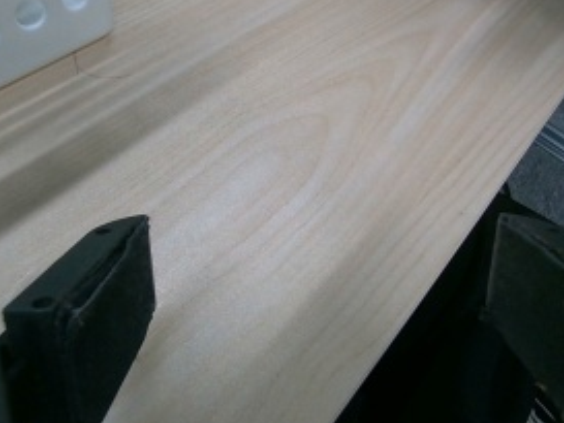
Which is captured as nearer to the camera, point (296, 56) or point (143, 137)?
point (143, 137)

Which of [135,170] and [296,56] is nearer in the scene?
[135,170]

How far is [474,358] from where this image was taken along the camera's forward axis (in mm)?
208

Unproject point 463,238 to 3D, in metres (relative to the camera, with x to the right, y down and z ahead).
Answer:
(0.059, 0.009, 0.144)

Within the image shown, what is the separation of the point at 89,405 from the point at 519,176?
4.059 ft

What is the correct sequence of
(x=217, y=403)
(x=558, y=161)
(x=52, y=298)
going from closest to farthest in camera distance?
(x=52, y=298) < (x=217, y=403) < (x=558, y=161)

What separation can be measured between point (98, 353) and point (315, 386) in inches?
2.39

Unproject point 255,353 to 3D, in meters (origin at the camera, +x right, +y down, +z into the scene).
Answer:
(-0.007, 0.036, 0.115)

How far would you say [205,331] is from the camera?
0.115 metres

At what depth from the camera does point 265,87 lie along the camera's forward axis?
0.161 meters

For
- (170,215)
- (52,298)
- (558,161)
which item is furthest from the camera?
(558,161)

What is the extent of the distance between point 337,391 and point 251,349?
0.024 meters

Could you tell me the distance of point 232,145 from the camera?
0.479ft

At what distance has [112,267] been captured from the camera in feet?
0.250

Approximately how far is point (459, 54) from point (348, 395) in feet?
0.495

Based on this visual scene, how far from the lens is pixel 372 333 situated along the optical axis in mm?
123

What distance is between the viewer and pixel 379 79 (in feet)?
0.573

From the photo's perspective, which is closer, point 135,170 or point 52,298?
point 52,298

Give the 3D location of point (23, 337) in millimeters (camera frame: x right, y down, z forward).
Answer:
(-35, 17, 61)

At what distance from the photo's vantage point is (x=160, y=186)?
0.439ft

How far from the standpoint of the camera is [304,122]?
6.16 inches

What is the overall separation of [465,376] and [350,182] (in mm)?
120

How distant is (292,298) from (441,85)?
0.111 m
